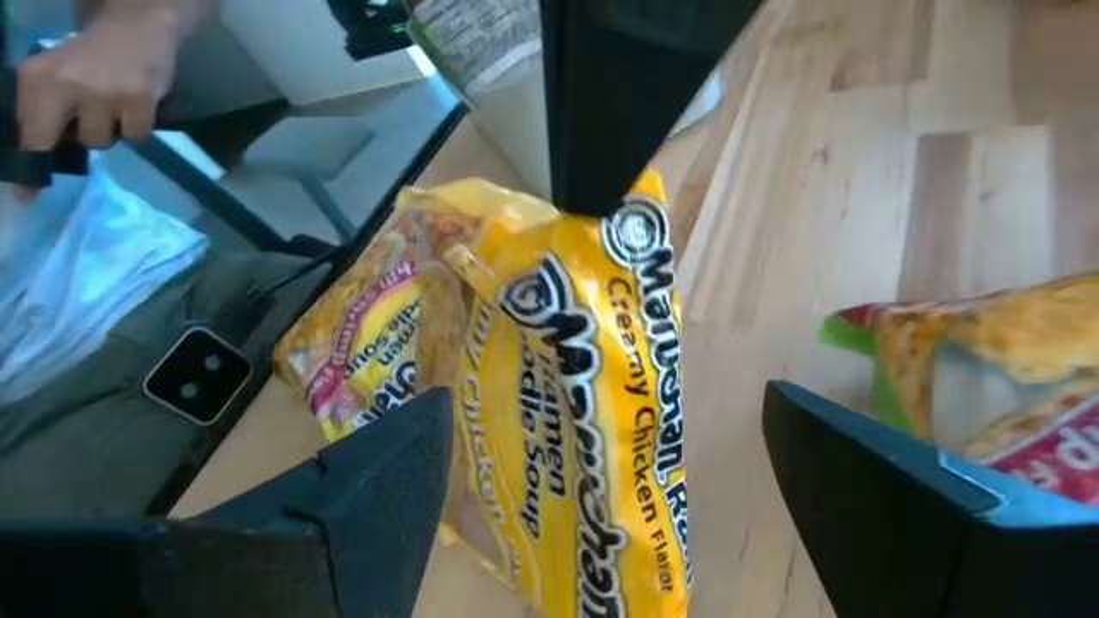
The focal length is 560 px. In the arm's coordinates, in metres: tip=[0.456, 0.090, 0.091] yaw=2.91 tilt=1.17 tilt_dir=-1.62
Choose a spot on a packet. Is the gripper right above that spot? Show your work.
Packet: at (505, 299)
Spot straight below the gripper: (657, 479)
Gap right in the image ≈ -0.024 m
Gap up in the image ≈ 0.031 m
Image right, in the arm's axes = (cos(yaw), sin(yaw)) = (cos(2.91), sin(2.91)) = (-0.973, 0.230)
Image up, in the arm's axes = (-sin(yaw), cos(yaw)) = (-0.230, -0.973)
Move = gap right · image right + gap up · image up = -0.024 · (-0.973, 0.230) + 0.031 · (-0.230, -0.973) = (0.016, -0.036) m
Goal = tip + move = (0.456, 0.090) + (0.016, -0.036) = (0.472, 0.054) m
Length of the move = √(0.016² + (-0.036)²) = 0.039 m
Lined up (within 0.02 m)? 0.039 ≥ 0.02, so no
